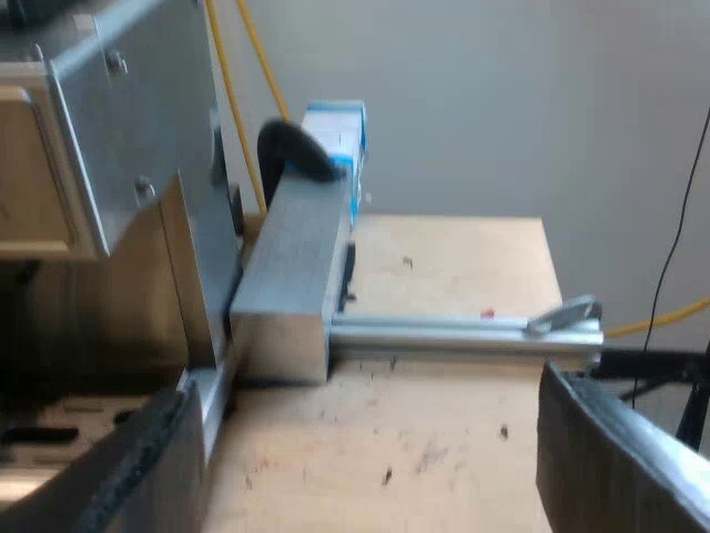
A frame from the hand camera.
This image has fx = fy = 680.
Depth reading at the spot at column 434, row 137 (m)? Round it. Format: JSON

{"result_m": 1.3}

What is the distance between the camera and the spot at column 256, row 21 (m)? Round it. Format: JSON

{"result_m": 1.2}

Estimate the depth separation of the spot at column 588, row 40 relative to the spot at column 186, row 80. [m] Round it. Format: JSON

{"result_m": 0.7}

Judging from the image, how far is the spot at column 186, row 80 from the spot at column 288, row 455 (m)? Round it. Format: JSON

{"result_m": 0.3}

Which is further into the scene, the spot at column 288, row 455 or the spot at column 578, row 235? Format: JSON

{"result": "spot at column 578, row 235"}

